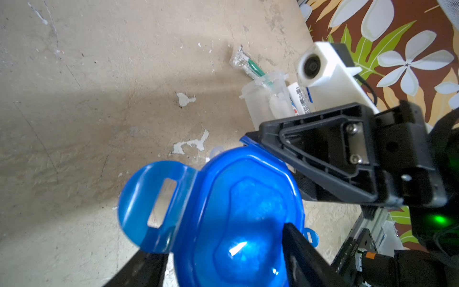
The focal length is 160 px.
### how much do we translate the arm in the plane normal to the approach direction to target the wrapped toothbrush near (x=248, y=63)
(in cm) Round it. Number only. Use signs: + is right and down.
(+4, -7)

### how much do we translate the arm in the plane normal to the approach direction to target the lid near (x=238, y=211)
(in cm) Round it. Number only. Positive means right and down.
(+1, -2)

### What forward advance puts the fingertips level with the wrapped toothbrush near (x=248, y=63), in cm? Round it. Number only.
28

